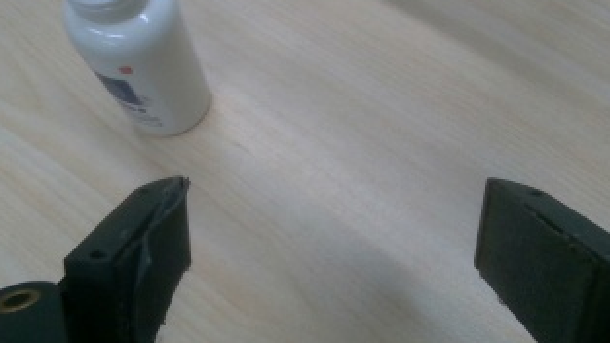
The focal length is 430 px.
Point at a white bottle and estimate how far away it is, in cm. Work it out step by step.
Location: (123, 20)
Endpoints: (77, 48), (178, 13)
Size in the image = √((178 − 77)² + (48 − 13)²) = 107 px
Physical size ≈ 2.7 cm
Distance from the camera = focal length × physical size ÷ size in the image = 430 × 2.7 ÷ 107 = 10.9 cm
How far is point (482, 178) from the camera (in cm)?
14.6
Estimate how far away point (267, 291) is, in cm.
13.5
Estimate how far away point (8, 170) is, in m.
0.15
